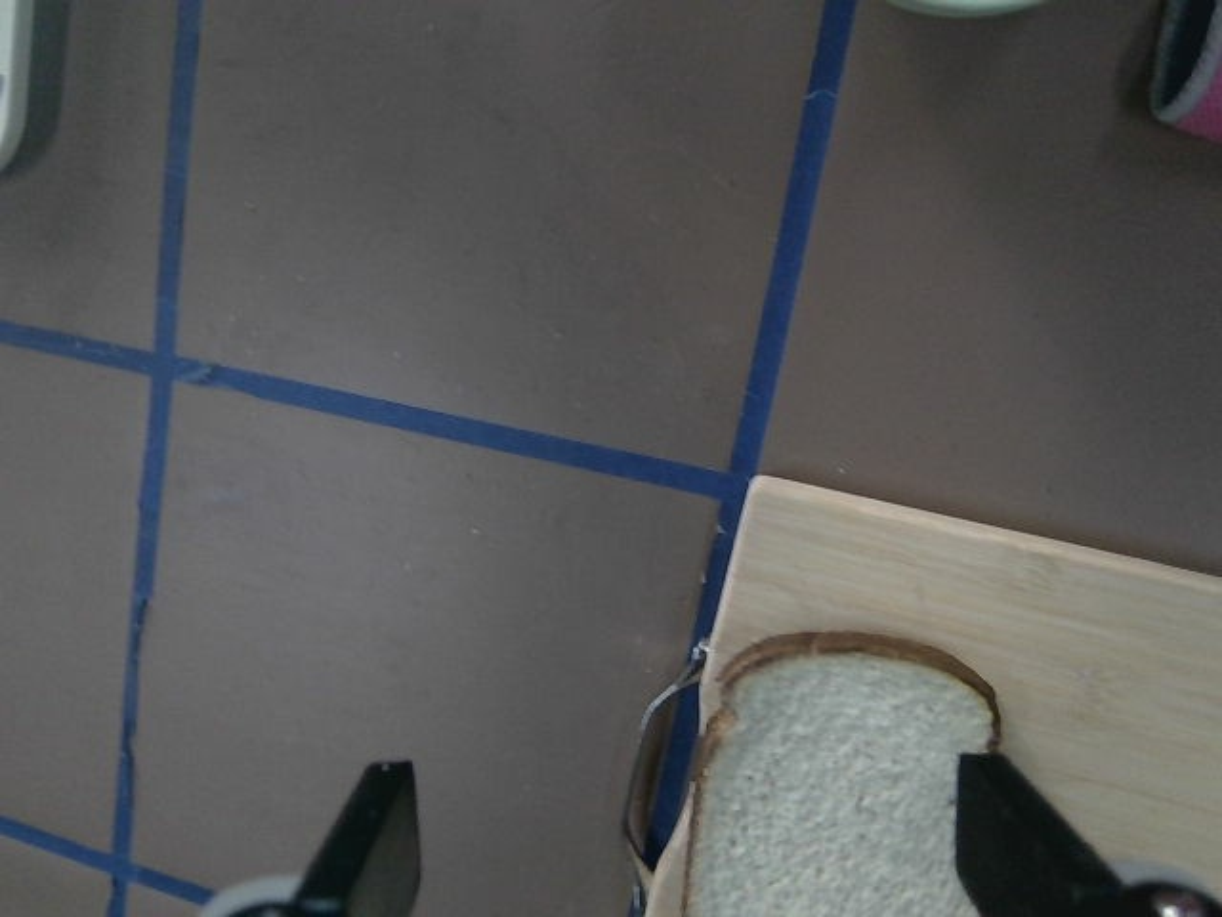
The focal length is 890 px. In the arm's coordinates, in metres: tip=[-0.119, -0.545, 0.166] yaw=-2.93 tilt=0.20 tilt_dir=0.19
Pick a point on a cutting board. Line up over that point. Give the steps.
Cutting board: at (1096, 644)
Going straight down, the gripper lands at: (740, 580)
Error right in the image ≈ 0.115 m
Error up in the image ≈ -0.020 m
Image right, in the arm's axes = (cos(yaw), sin(yaw)) = (cos(-2.93), sin(-2.93)) = (-0.978, -0.210)
Image up, in the arm's axes = (-sin(yaw), cos(yaw)) = (0.210, -0.978)
Move = error right · image right + error up · image up = 0.115 · (-0.978, -0.210) + (-0.020) · (0.210, -0.978) = (-0.117, -0.005) m
New position = tip + move = (-0.119, -0.545) + (-0.117, -0.005) = (-0.236, -0.550) m
Distance to move = √((-0.117)² + (-0.005)²) = 0.117 m
Already lined up (within 0.02 m)? 0.117 ≥ 0.02, so no
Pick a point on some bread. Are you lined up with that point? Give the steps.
Bread: at (837, 734)
Going straight down, the gripper lands at: (740, 580)
Error right in the image ≈ 0.033 m
Error up in the image ≈ -0.053 m
Image right, in the arm's axes = (cos(yaw), sin(yaw)) = (cos(-2.93), sin(-2.93)) = (-0.978, -0.210)
Image up, in the arm's axes = (-sin(yaw), cos(yaw)) = (0.210, -0.978)
Move = error right · image right + error up · image up = 0.033 · (-0.978, -0.210) + (-0.053) · (0.210, -0.978) = (-0.043, 0.045) m
New position = tip + move = (-0.119, -0.545) + (-0.043, 0.045) = (-0.162, -0.500) m
Distance to move = √((-0.043)² + 0.045²) = 0.062 m
Lined up (within 0.02 m)? 0.062 ≥ 0.02, so no
